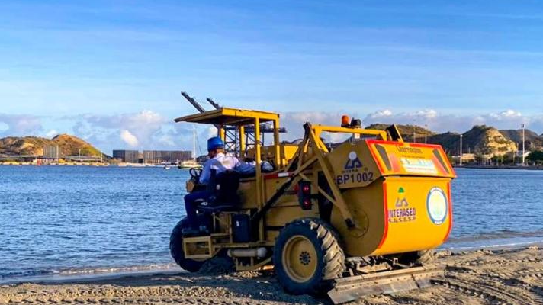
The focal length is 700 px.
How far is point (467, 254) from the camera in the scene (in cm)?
1497

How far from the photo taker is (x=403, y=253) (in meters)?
10.3

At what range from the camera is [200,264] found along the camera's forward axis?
39.0 feet

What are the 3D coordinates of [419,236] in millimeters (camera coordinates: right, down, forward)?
(1967, 1119, 9263)

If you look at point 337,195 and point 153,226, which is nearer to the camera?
point 337,195

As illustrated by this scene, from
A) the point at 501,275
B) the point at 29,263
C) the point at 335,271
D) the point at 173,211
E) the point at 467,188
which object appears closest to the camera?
the point at 335,271

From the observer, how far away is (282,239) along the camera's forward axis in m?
9.35

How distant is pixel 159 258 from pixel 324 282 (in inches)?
326

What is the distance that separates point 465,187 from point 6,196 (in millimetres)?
39665

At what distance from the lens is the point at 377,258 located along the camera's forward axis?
9.83 m

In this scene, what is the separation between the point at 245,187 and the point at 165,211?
870 inches

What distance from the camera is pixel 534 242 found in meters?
19.4

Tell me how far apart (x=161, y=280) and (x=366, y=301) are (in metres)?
3.97

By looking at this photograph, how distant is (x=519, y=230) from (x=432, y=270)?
1389cm

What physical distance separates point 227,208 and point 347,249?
2284 millimetres

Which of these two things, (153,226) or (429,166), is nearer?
(429,166)

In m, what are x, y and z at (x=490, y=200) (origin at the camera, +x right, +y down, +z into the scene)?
(12.41, 2.75, 39.65)

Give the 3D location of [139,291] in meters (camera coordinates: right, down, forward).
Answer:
(-1.88, 1.98, 9.89)

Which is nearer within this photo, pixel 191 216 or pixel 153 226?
pixel 191 216

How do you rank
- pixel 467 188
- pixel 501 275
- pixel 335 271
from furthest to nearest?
pixel 467 188, pixel 501 275, pixel 335 271

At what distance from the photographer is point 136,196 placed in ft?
159

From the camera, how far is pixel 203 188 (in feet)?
37.4

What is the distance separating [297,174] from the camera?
31.8 feet
